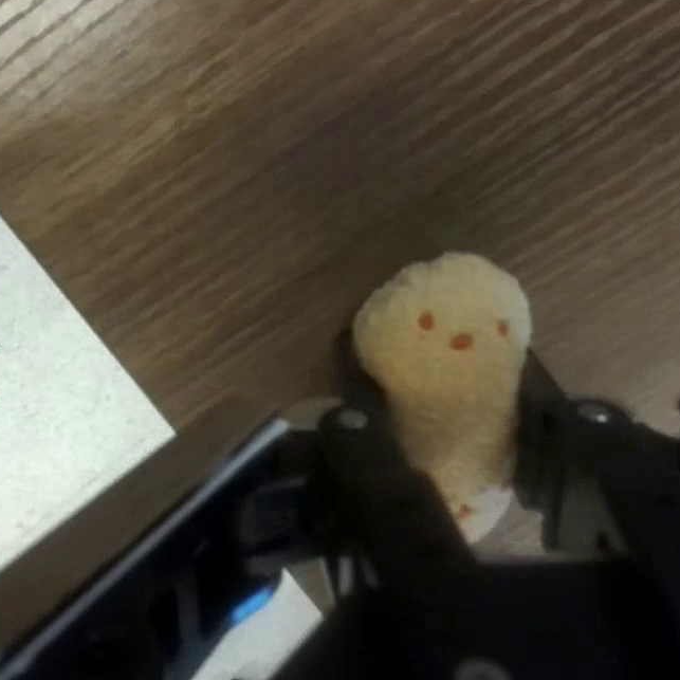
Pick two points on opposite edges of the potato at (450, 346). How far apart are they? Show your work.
True size ~ 4.6 cm
Opposite edges: (408, 266), (515, 467)
Size in the image = sqrt((515 - 408)**2 + (467 - 266)**2) = 228 px
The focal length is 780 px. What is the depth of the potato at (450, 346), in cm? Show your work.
Depth = focal length * true size / size in the image = 780 * 4.6 / 228 = 15.7 cm
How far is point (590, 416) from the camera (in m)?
0.136
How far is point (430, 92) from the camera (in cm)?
16.1
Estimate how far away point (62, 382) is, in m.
0.922
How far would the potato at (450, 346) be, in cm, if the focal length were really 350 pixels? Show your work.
Depth = focal length * true size / size in the image = 350 * 4.6 / 228 = 7.1 cm
